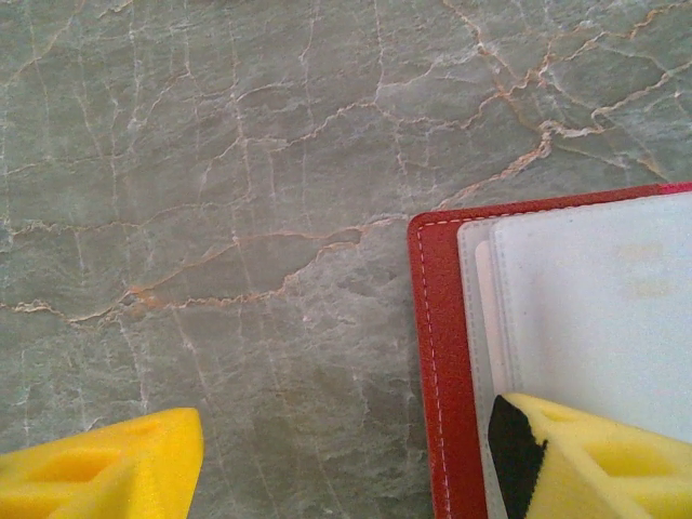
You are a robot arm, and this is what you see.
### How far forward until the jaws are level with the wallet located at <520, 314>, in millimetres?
It's 17 millimetres.

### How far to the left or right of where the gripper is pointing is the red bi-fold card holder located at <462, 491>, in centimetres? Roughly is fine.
3 centimetres to the right, more or less.

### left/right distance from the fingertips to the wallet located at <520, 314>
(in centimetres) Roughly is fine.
Roughly 4 centimetres to the right.

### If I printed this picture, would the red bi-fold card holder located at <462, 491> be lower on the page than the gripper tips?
Yes.

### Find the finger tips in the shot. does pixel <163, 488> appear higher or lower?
Pixel <163, 488> is lower in the shot.

